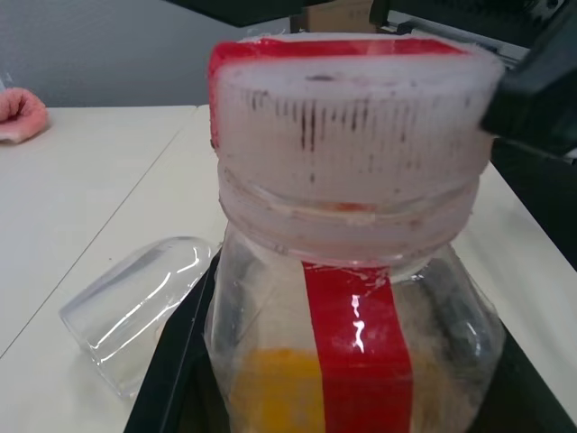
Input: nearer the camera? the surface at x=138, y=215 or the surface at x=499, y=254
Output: The surface at x=499, y=254.
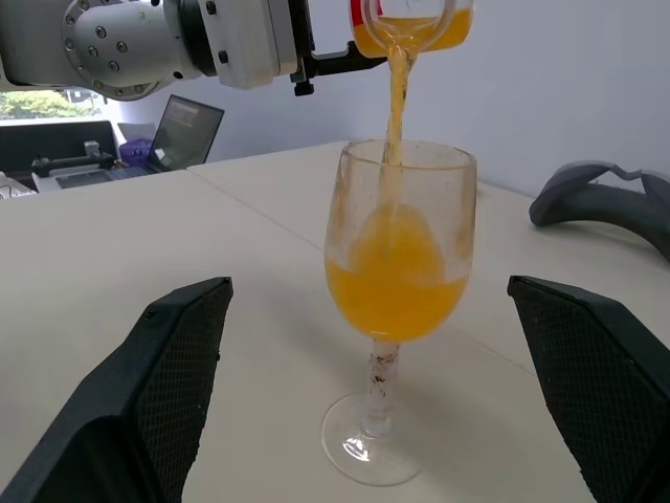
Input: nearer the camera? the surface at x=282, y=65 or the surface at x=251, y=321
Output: The surface at x=282, y=65.
